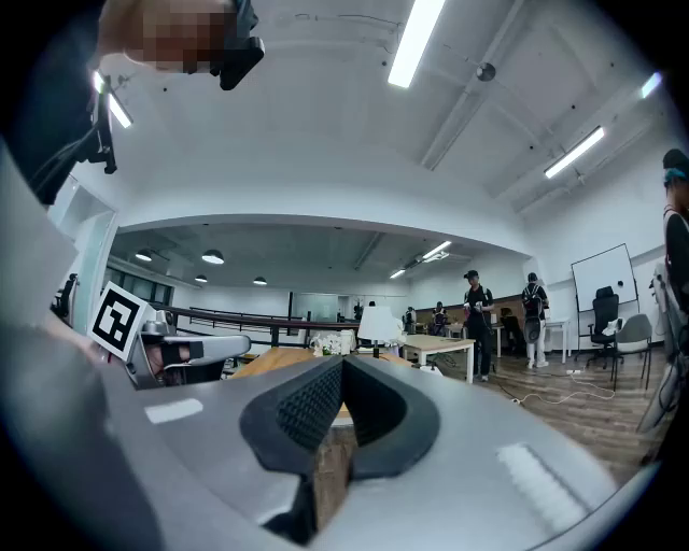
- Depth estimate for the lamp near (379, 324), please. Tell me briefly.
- The lamp near (379, 324) is at a depth of 768 mm.
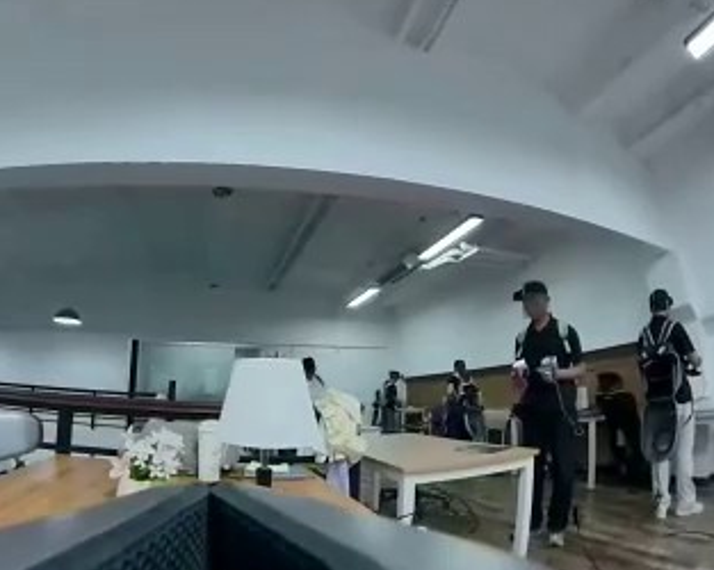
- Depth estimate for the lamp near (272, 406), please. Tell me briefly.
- The lamp near (272, 406) is at a depth of 588 mm.
